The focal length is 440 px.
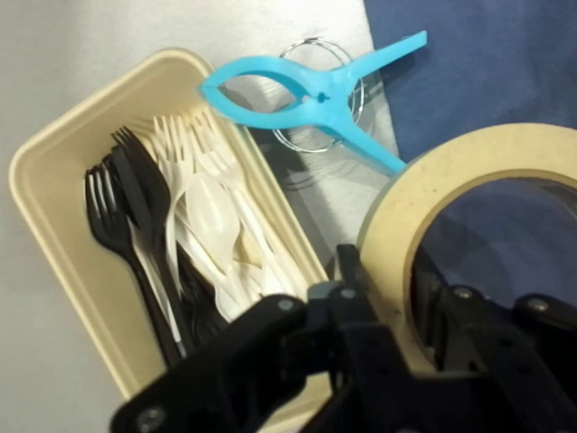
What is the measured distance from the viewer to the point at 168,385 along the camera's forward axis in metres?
0.091

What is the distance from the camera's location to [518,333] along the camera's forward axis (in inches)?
3.95

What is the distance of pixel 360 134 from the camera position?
227 millimetres

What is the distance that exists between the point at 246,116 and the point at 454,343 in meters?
0.140

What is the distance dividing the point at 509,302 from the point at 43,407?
35.7 centimetres

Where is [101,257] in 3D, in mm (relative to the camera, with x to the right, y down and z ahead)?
(-124, 27, 295)

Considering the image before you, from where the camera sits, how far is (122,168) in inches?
11.07

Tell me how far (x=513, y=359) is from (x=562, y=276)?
0.653 ft

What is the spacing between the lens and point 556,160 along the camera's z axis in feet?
0.443

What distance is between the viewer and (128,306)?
294mm

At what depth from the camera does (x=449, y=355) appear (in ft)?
0.391

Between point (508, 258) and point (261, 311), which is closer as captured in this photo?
point (261, 311)

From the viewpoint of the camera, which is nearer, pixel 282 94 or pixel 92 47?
pixel 282 94

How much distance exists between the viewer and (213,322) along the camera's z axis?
0.280 metres

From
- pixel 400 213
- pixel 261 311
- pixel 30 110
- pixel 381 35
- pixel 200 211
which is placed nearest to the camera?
pixel 261 311

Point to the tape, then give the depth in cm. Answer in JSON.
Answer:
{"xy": [529, 151], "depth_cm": 13.6}

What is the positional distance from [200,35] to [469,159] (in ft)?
0.665

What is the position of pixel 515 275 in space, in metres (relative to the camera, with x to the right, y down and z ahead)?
(0.135, 0.035, 0.259)
